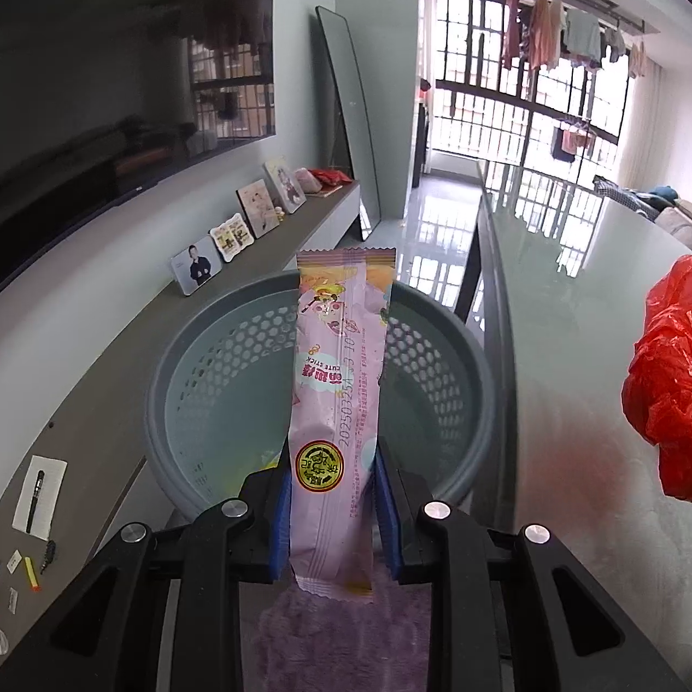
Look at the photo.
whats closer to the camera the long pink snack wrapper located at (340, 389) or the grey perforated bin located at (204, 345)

long pink snack wrapper

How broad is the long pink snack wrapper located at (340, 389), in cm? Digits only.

2.6

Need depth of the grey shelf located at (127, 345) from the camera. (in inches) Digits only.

27.8

